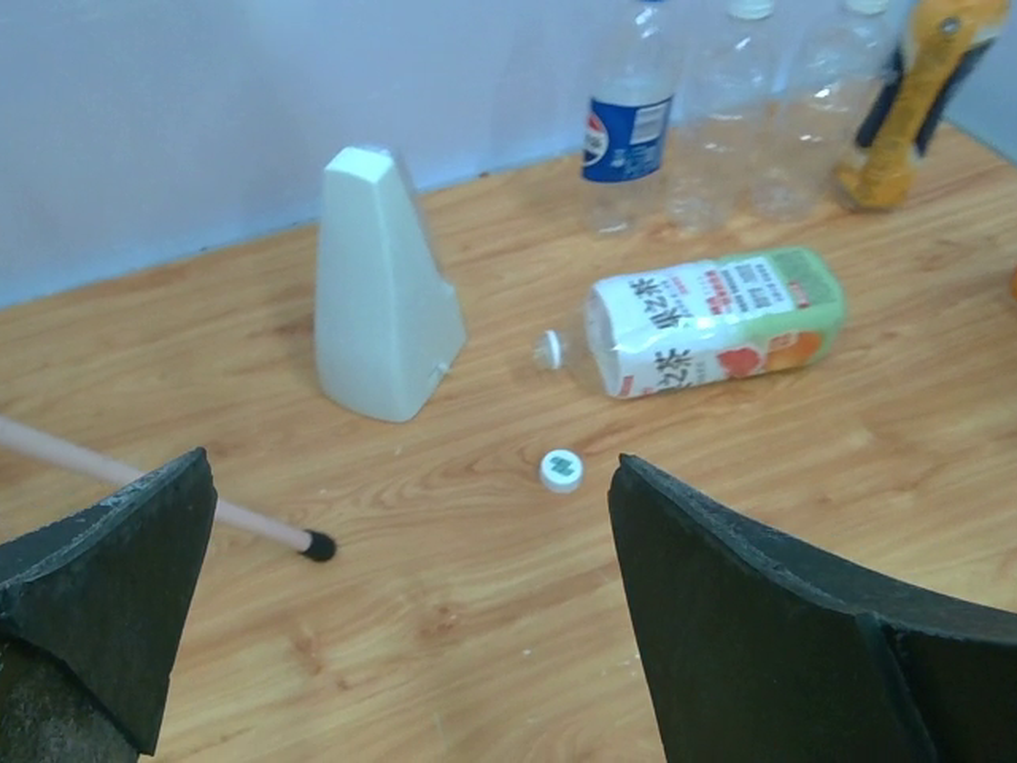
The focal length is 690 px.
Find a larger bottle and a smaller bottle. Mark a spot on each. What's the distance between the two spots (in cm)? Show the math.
Larger bottle: at (636, 72), depth ≈ 53.2 cm
Smaller bottle: at (706, 321), depth ≈ 48.8 cm
Offset across the image ≈ 20.2 cm
Depth offset = 53.2 - 48.8 = 4.4 cm
Straight-line distance = √(offset across the image² + depth offset²) = √(20.2² + 4.4²) = 20.7 cm
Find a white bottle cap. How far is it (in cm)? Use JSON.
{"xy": [561, 464], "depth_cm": 49.6}
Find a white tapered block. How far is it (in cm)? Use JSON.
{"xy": [388, 333], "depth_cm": 48.0}
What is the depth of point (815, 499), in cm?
47.5
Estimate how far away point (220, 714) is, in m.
0.42
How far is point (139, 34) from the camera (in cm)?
54.7
